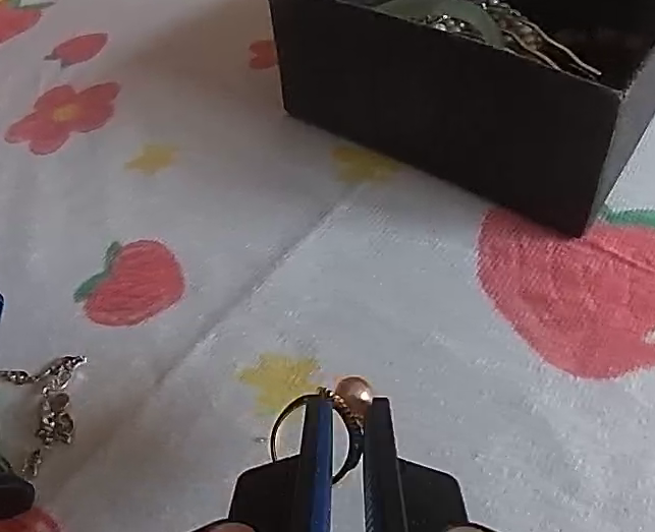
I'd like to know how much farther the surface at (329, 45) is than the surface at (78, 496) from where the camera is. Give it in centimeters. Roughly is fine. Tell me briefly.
Just about 6 cm.
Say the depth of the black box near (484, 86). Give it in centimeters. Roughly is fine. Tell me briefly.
Roughly 18 cm.
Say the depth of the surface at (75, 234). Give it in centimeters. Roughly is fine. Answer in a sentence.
Its depth is about 21 cm.
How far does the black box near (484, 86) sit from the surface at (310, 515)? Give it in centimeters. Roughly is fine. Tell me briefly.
13 cm
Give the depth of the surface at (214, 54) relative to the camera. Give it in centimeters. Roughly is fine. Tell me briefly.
About 29 cm from the camera.
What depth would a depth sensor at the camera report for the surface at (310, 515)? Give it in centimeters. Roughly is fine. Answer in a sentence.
I'd say 9 cm.
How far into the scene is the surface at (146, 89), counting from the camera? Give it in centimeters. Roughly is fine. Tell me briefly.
Estimated at 27 cm.
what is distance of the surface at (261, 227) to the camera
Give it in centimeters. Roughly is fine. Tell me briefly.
Around 20 cm.
